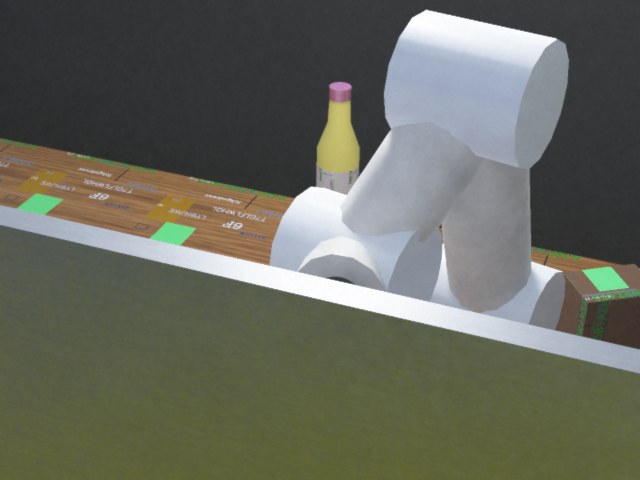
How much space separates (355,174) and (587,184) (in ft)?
1.768

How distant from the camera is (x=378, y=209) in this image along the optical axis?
90.6 centimetres

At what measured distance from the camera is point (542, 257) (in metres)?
1.523

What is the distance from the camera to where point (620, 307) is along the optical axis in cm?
116.9

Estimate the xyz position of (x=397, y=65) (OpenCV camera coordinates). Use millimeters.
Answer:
(63, -143, 874)

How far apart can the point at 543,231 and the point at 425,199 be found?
1074 millimetres

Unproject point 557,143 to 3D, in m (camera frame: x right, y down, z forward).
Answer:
(0.407, -0.165, 1.833)

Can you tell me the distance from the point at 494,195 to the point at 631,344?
36.8 centimetres

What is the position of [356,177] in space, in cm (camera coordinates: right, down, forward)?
(5.1, -8.8, 150.7)

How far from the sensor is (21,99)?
7.273ft

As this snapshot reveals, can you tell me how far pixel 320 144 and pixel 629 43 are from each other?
56.9 centimetres

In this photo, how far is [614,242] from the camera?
1883mm

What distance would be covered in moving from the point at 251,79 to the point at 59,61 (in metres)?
0.421

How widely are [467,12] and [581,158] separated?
1.040 ft

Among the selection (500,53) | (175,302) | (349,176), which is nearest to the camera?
(175,302)

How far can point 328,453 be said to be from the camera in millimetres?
630

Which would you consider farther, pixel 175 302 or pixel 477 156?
pixel 477 156

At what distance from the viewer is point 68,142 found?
2226 mm

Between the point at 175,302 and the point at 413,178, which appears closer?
the point at 175,302

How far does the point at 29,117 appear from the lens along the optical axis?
223.2 cm

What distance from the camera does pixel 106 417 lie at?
0.686 meters

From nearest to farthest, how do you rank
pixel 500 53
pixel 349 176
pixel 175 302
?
pixel 175 302
pixel 500 53
pixel 349 176
